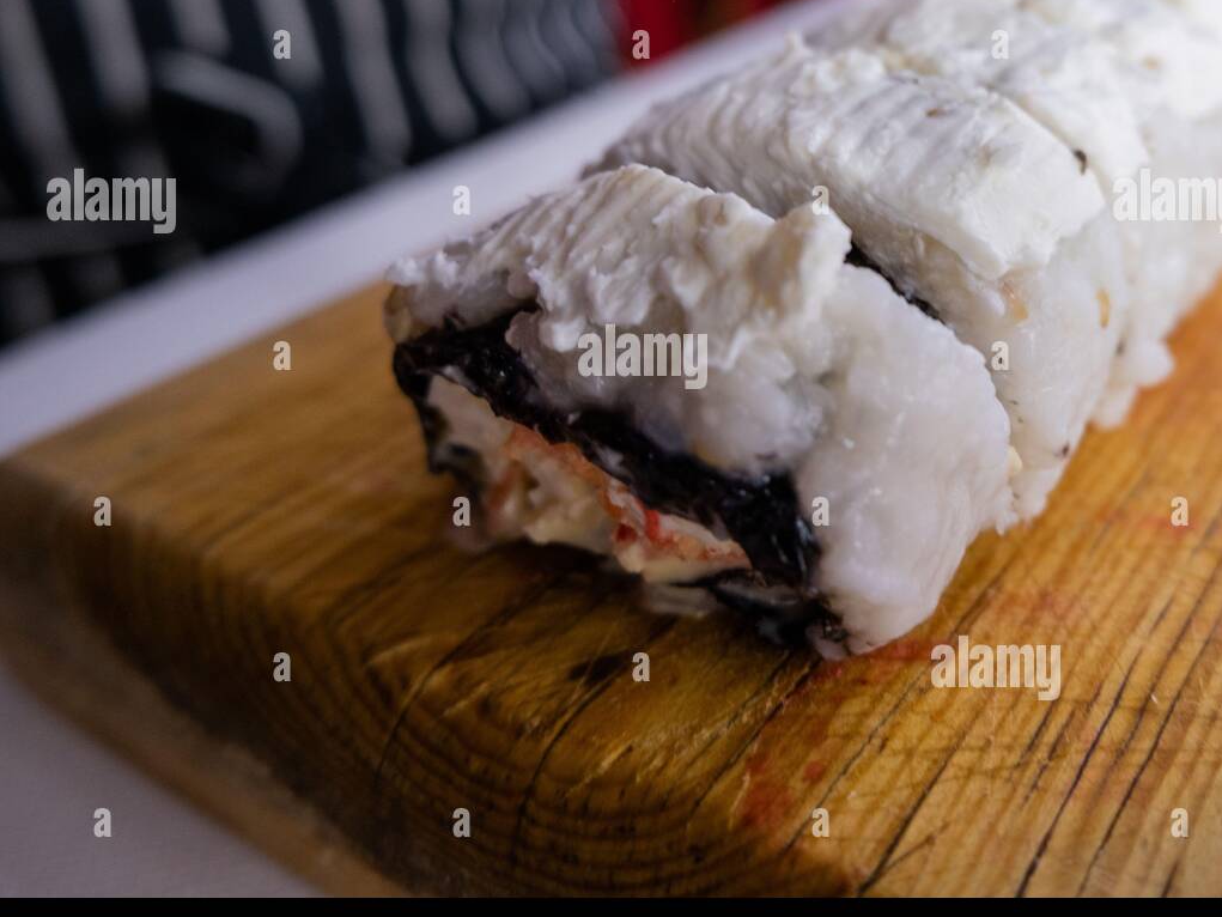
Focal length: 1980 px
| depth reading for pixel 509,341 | 16.2 cm |
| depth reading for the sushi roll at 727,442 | 15.0 cm |
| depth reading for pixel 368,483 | 19.9 cm |
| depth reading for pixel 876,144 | 16.6 cm |
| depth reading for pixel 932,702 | 16.5 cm |
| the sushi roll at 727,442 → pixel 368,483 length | 6.0 cm |
